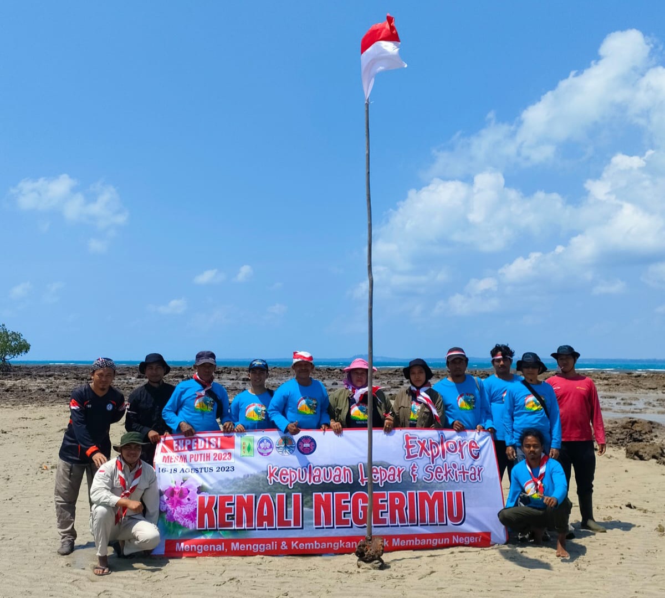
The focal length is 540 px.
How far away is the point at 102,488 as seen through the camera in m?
5.22

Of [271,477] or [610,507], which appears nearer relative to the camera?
[271,477]

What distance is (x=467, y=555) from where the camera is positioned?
5.45 m

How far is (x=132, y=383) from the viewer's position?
33094 mm

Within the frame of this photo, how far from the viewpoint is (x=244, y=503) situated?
568 cm

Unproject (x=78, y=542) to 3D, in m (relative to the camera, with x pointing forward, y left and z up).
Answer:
(6.17, 2.88, -2.77)

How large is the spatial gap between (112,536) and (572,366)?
535cm

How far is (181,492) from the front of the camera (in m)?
5.72

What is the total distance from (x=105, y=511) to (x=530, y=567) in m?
4.06

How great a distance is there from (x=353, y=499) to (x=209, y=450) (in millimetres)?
1620

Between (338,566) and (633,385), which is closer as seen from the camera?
(338,566)

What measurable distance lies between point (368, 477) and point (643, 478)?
672 cm

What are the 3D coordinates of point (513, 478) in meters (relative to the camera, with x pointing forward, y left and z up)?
(5.66, -1.89, -1.87)

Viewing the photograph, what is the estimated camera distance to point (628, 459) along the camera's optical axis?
11.1m

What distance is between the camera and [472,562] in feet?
17.3

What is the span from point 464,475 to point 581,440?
1.51 m

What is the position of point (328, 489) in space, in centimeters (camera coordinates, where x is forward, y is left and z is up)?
(574, 4, -201)

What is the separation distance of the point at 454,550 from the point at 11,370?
53632 millimetres

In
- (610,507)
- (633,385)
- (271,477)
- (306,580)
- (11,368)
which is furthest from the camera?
(11,368)

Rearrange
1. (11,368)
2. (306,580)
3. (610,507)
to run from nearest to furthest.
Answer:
(306,580) < (610,507) < (11,368)

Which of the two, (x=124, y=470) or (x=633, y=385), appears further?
(x=633, y=385)

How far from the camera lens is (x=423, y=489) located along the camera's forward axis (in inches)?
228

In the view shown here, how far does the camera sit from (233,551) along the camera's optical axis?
18.1ft
